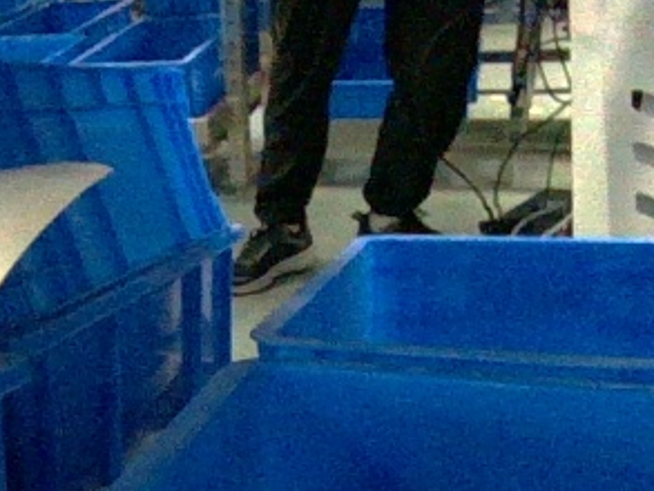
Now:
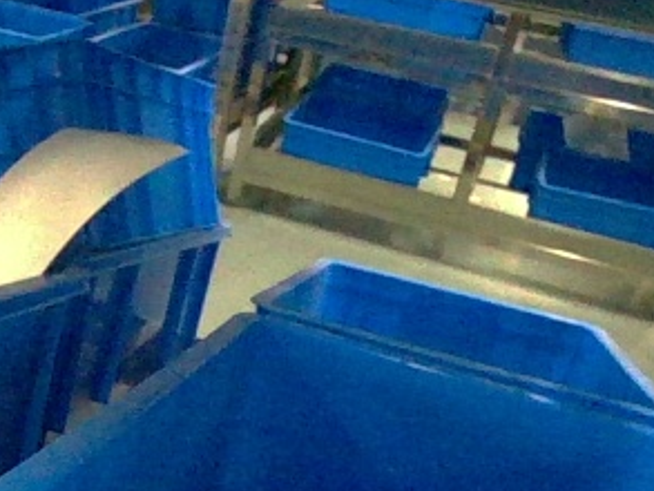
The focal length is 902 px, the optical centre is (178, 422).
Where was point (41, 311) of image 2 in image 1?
out of view
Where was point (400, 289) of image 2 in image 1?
[457, 252]
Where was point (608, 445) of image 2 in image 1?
out of view
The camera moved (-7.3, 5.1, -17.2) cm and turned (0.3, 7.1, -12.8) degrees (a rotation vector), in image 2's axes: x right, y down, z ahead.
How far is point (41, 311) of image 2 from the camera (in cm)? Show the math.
Same point in image 1: out of view, so can't triangulate
Depth by eye ≈ 61.1 cm
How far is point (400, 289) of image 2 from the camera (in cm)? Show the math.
Same point in image 1: (457, 252)
Lens distortion: small
Without the rotation = (457, 252) rotated by (-0.3, -7.1, 12.8) degrees = (368, 314)
Disparity in x = 368 - 400 = -32 px
Pixels from centre = 368 - 178 = 190 px
Depth = (focal length · move right - pixels from centre · move ahead) / disparity = (902 · (-7.3) - 190 · (-17.2)) / (-32) = (-6584.6 - (-3268)) / (-32) = -3316.6 / (-32) = 103.6 cm
